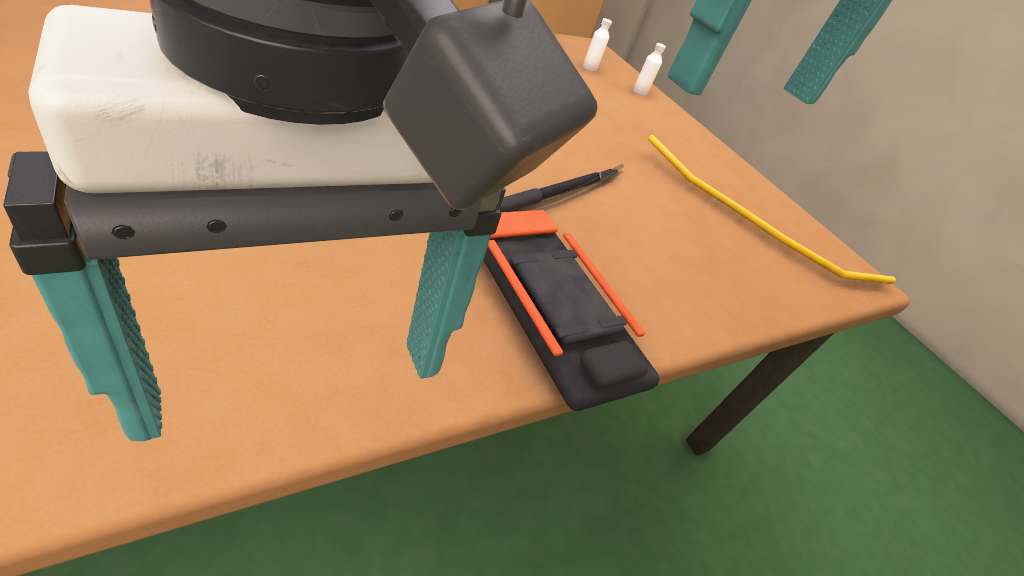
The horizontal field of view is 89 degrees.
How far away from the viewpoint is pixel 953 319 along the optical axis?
7.377 ft

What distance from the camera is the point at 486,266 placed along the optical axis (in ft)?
2.636

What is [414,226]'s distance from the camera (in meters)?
0.173

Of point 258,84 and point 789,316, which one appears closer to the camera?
point 258,84

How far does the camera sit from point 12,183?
0.131m

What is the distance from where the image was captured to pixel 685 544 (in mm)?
1350

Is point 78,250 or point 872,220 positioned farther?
point 872,220

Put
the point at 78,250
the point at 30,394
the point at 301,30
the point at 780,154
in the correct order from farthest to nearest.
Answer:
the point at 780,154
the point at 30,394
the point at 78,250
the point at 301,30

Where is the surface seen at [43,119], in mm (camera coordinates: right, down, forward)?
(-98, -35, 108)

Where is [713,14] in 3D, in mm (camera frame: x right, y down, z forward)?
(112, -152, 289)

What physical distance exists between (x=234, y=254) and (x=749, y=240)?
3.143ft

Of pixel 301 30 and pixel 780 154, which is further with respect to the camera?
pixel 780 154

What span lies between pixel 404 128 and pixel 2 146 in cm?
93.2

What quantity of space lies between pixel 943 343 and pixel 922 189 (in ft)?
2.250

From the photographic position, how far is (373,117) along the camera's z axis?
0.137 m

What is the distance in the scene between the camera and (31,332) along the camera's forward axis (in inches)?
21.09

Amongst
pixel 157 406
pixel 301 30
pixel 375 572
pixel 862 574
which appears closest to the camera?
pixel 301 30

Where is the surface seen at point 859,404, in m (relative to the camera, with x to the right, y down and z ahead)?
(1.296, 0.435, 1.936)

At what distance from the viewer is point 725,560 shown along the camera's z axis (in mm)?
1348

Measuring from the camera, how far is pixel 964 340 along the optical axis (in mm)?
2224

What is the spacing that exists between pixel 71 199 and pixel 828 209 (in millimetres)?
3076

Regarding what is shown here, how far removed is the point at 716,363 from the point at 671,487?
0.786 m

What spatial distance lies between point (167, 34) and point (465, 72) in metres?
0.085
